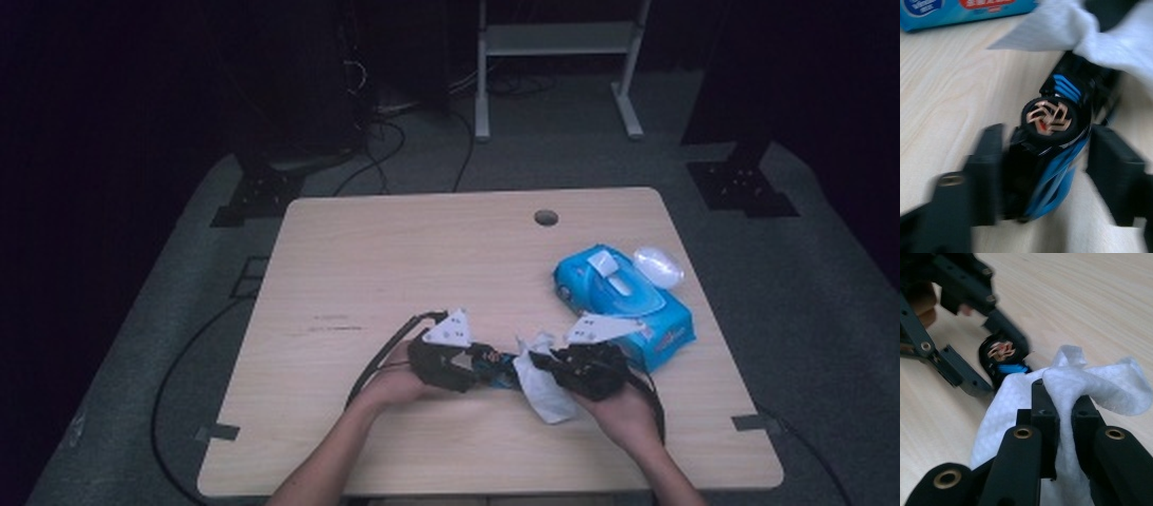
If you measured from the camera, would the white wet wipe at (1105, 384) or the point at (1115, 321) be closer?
the white wet wipe at (1105, 384)
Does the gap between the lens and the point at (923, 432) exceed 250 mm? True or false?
false
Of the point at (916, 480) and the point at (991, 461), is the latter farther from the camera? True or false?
false
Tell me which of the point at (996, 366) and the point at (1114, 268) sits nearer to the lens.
the point at (996, 366)
